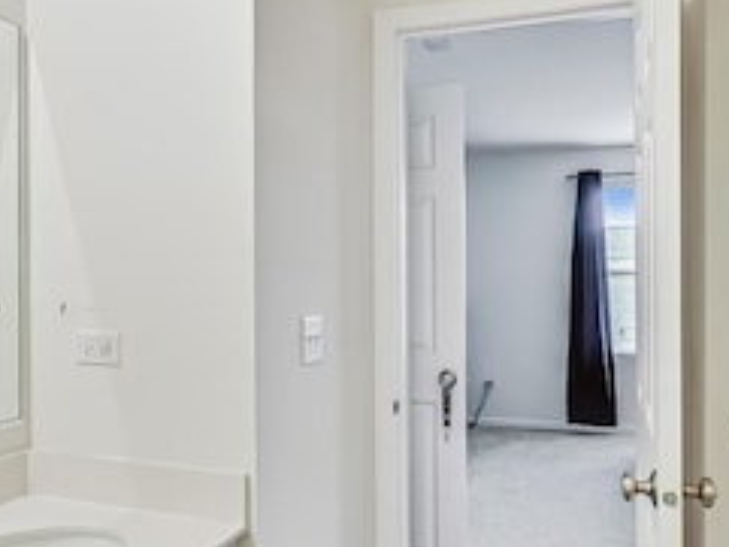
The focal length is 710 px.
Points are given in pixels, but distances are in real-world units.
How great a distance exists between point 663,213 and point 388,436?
3.80 feet

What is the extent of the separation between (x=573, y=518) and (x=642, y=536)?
2.68m

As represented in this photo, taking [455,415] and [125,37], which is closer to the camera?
[125,37]

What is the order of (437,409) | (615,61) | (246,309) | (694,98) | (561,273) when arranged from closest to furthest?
(246,309), (694,98), (437,409), (615,61), (561,273)

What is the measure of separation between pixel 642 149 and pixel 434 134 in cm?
115

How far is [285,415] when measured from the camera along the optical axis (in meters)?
1.63

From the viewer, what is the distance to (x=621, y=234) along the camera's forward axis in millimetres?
6551

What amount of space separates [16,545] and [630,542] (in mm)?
3232

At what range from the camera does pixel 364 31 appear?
7.38 ft

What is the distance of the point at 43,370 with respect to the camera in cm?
167

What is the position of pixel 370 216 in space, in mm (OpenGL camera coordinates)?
(19, 160, -2234)

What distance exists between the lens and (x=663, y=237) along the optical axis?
1.35 meters

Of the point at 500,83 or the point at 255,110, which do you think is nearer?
the point at 255,110

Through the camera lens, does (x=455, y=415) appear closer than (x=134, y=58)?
No

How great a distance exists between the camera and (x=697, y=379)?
5.85 ft

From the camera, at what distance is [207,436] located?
151cm

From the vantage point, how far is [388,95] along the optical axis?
7.35 feet

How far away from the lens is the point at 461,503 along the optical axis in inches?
110

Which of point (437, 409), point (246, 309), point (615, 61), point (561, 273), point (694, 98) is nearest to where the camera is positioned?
point (246, 309)

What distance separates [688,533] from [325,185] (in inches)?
50.6

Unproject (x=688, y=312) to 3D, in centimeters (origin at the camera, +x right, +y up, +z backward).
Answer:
(82, -11, -182)

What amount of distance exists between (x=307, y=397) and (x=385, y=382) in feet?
1.65

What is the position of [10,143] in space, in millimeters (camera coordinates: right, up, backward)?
(-821, 288, -1695)
